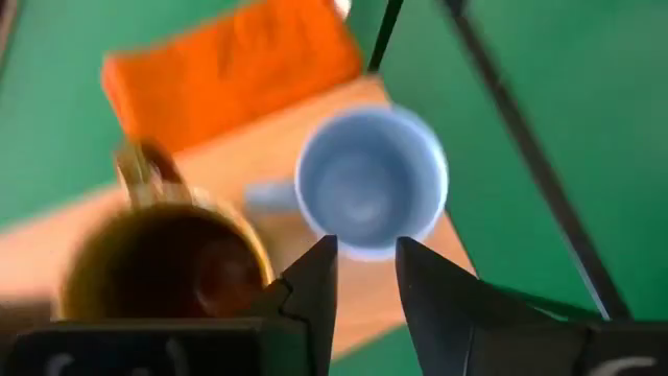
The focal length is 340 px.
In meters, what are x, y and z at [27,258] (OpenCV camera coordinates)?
(-0.252, 0.054, 0.272)

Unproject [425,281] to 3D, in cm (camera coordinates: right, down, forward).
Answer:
(2.0, 2.1, 7.8)

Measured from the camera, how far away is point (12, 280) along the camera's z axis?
27.2 centimetres

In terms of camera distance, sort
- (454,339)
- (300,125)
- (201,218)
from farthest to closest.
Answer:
1. (300,125)
2. (201,218)
3. (454,339)

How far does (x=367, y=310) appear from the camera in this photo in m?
0.280

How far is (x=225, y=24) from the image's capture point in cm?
33.8

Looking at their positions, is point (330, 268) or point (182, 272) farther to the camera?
point (182, 272)

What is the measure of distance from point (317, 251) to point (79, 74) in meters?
0.393

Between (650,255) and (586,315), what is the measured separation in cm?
10.1

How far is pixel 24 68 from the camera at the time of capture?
1.140ft

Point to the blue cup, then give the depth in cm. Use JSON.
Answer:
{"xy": [372, 183], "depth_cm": 25.3}

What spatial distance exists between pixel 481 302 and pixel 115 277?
0.197 meters

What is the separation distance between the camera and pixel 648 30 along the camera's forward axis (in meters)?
0.405

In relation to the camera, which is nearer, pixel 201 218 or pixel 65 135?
pixel 201 218

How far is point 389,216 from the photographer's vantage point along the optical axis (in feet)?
0.809

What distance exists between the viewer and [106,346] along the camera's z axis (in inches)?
1.36

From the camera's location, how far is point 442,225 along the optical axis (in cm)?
29.2

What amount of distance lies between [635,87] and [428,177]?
0.349 metres
